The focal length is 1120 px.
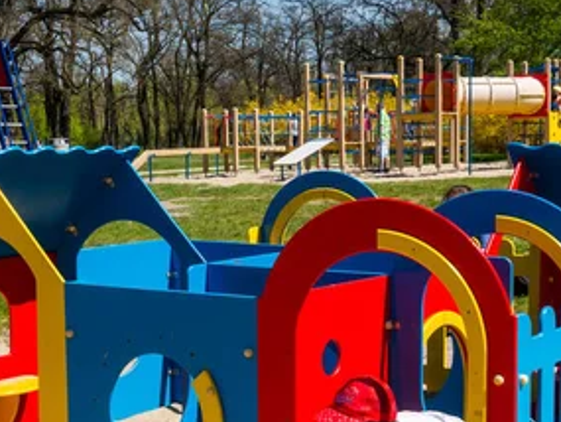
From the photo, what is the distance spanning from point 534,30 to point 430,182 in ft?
62.1

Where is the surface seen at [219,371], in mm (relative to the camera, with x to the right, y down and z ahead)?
(-231, 607, 4209)

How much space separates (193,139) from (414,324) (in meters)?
50.0

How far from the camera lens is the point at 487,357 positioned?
3.64 meters

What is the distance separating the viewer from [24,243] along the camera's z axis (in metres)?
4.69

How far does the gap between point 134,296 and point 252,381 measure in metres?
0.65

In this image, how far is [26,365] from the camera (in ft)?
19.8

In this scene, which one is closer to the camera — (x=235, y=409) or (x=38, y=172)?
(x=235, y=409)

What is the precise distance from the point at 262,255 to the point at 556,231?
5.99 ft

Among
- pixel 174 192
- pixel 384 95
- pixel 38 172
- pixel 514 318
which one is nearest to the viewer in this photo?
pixel 514 318

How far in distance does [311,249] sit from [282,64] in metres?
49.4

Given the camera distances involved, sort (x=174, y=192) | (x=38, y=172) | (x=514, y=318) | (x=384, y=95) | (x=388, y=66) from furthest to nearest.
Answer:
(x=388, y=66) → (x=384, y=95) → (x=174, y=192) → (x=38, y=172) → (x=514, y=318)

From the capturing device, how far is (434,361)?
20.1ft

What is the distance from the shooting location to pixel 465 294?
365 cm

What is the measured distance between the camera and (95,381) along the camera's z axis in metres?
4.52

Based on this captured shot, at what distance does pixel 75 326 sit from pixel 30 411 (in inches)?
55.7

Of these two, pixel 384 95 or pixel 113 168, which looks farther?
pixel 384 95

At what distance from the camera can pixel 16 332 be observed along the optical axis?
601cm

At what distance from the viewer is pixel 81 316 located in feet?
15.0

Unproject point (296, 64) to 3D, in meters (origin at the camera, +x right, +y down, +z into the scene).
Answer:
(0.72, -6.86, 52.83)

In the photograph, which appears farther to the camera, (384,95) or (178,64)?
(178,64)

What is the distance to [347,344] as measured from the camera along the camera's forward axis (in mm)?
4735

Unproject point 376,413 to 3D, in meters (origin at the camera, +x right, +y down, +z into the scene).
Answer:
(0.33, 0.69, 3.80)
